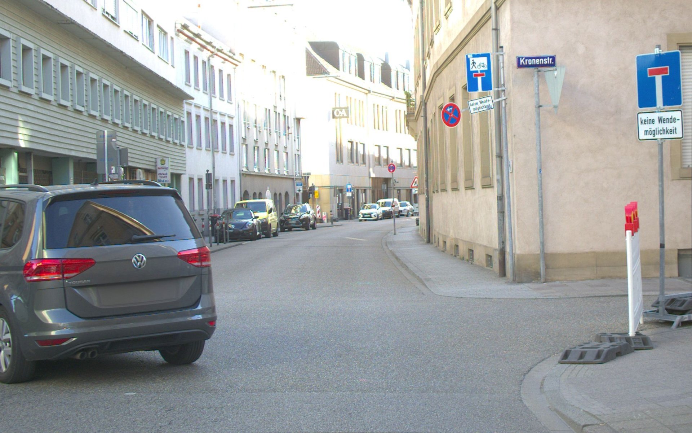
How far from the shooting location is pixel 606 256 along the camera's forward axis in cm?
2034

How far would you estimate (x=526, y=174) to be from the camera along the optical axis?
20361 mm

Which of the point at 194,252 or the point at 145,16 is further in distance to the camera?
the point at 145,16

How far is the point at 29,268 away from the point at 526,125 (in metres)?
12.0

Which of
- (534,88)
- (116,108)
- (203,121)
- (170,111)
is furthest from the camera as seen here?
(203,121)

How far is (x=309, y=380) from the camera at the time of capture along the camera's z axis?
10111 mm

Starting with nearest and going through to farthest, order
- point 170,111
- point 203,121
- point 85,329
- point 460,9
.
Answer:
1. point 85,329
2. point 460,9
3. point 170,111
4. point 203,121

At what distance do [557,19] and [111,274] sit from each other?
494 inches

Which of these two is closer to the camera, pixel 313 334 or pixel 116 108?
pixel 313 334

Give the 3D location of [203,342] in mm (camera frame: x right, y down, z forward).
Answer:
(-1138, 1050, 9993)

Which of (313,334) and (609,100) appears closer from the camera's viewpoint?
(313,334)

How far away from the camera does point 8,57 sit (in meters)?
26.5

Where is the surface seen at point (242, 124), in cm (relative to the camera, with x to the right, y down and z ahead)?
(-575, -494, 7020)

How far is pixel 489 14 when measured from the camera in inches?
929

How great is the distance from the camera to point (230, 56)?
218 feet

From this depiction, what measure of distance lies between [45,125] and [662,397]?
2305 cm

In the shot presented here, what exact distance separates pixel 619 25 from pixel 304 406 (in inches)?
520

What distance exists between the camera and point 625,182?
66.8 feet

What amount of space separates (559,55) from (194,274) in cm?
1185

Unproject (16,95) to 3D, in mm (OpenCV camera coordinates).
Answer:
(-7192, -2553, 27159)

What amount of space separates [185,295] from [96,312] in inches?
28.0

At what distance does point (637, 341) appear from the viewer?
11.6 meters

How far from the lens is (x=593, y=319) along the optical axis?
1424cm
